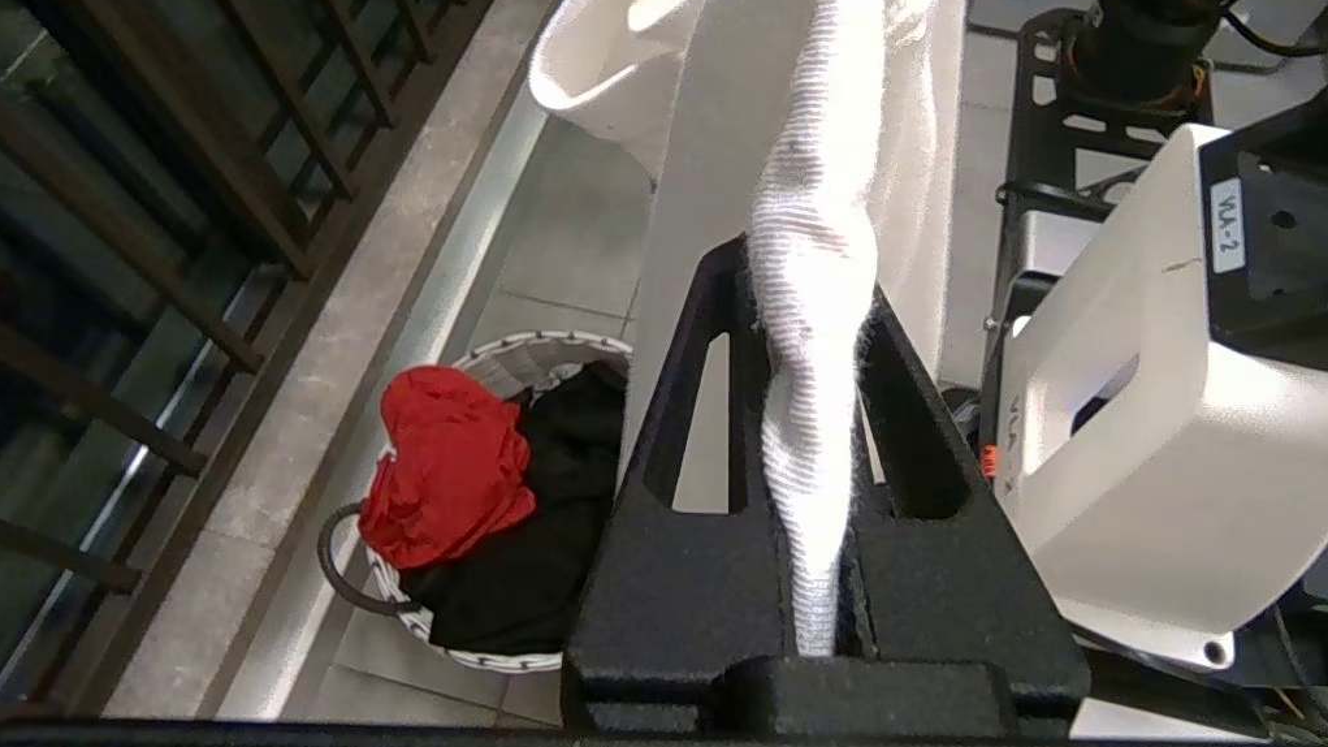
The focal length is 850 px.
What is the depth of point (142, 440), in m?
0.814
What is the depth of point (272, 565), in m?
0.883
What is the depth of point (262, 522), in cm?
89.5
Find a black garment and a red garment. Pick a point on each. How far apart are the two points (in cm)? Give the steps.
Black garment: at (498, 595), depth ≈ 82.6 cm
Red garment: at (451, 493), depth ≈ 82.6 cm
Gap across the image ≈ 11.0 cm
Depth gap = 82.6 − 82.6 = 0.0 cm
Total distance = √(gap across the image² + depth gap²) = √(11.0² + 0.0²) = 11.0 cm
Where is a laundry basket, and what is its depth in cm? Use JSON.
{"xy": [527, 361], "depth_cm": 96.5}
